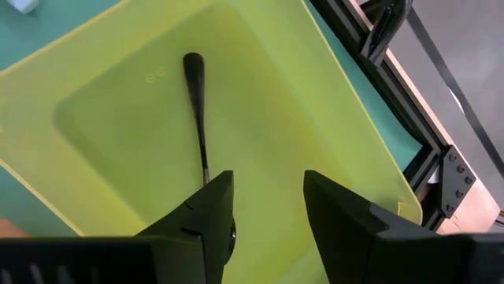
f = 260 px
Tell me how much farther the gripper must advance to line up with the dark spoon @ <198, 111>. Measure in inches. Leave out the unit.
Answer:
4.2
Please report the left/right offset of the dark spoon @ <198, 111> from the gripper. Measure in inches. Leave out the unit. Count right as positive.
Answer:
-2.1
